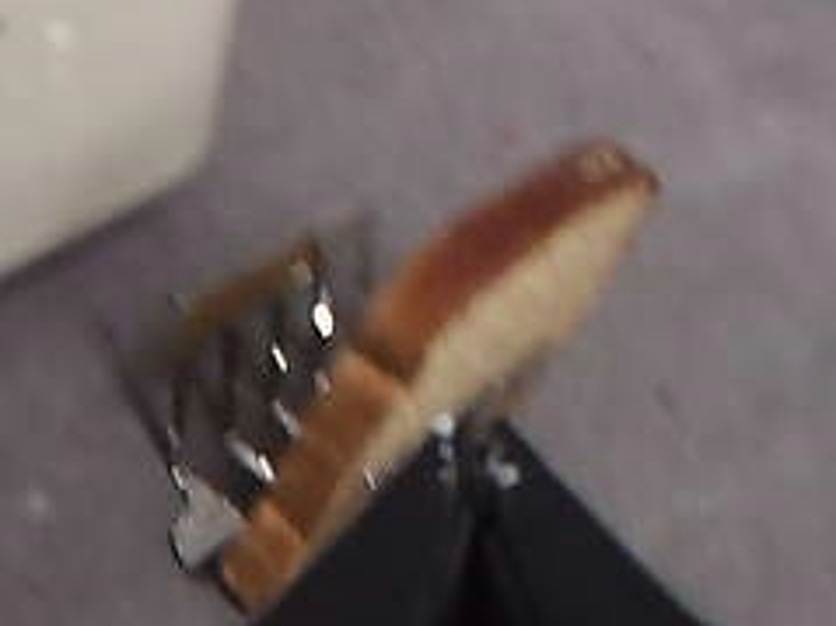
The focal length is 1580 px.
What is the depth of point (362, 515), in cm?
11.2
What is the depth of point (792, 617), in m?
0.474
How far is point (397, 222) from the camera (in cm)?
55.9
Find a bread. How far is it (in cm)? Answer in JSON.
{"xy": [498, 292], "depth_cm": 35.9}
